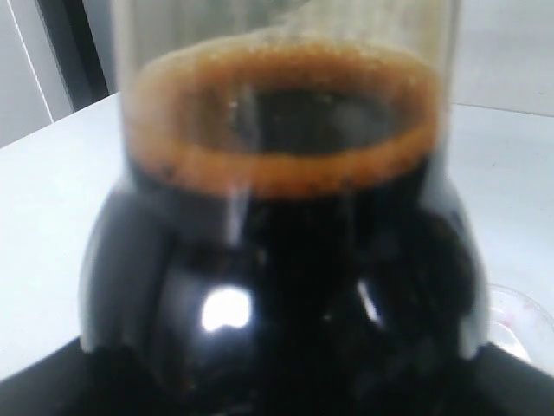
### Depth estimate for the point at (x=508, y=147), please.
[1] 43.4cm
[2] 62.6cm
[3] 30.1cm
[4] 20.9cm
[1]

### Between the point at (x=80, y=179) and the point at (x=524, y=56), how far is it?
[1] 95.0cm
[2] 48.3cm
[2]

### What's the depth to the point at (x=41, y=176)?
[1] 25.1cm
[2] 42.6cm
[2]

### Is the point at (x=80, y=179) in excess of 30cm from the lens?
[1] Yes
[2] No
[1]

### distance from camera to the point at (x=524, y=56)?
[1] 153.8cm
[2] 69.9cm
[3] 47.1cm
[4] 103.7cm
[3]

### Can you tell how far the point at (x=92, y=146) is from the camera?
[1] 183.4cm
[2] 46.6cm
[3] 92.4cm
[2]

